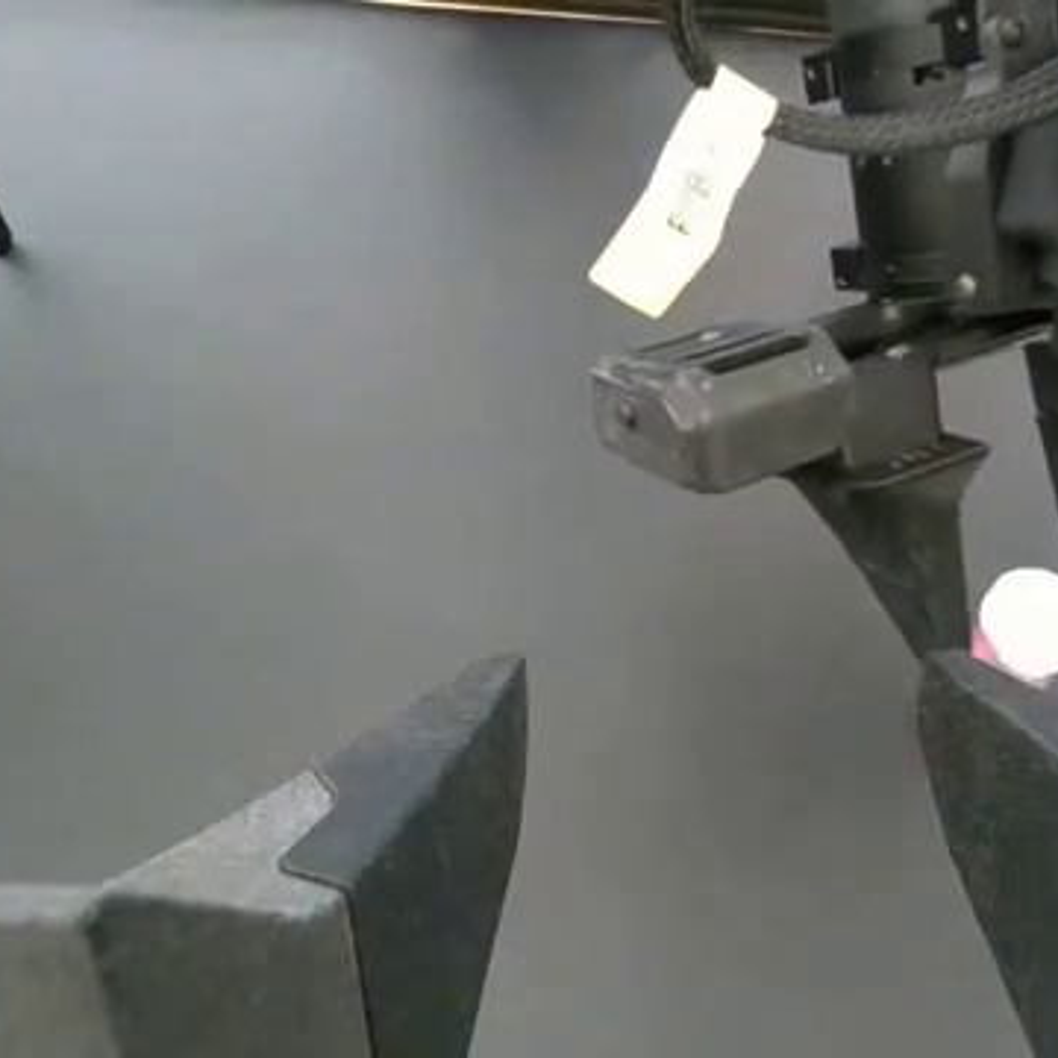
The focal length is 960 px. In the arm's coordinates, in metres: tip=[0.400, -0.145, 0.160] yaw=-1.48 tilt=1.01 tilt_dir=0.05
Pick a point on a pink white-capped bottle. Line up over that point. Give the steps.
Pink white-capped bottle: pixel (1035, 630)
Where the gripper would land: (623, 1012)
Error right in the picture ≈ 0.097 m
Error up in the picture ≈ 0.074 m
Picture right, in the arm's axes = (cos(yaw), sin(yaw)) = (cos(-1.48), sin(-1.48)) = (0.091, -0.996)
Picture up, in the arm's axes = (-sin(yaw), cos(yaw)) = (0.996, 0.091)
Move = error right × picture right + error up × picture up = 0.097 × (0.091, -0.996) + 0.074 × (0.996, 0.091) = (0.083, -0.090) m
New position = tip + move = (0.400, -0.145) + (0.083, -0.090) = (0.483, -0.235) m
Distance to move = √(0.083² + (-0.090)²) = 0.122 m
Lined up before moving (within 0.02 m)? 0.122 ≥ 0.02, so no
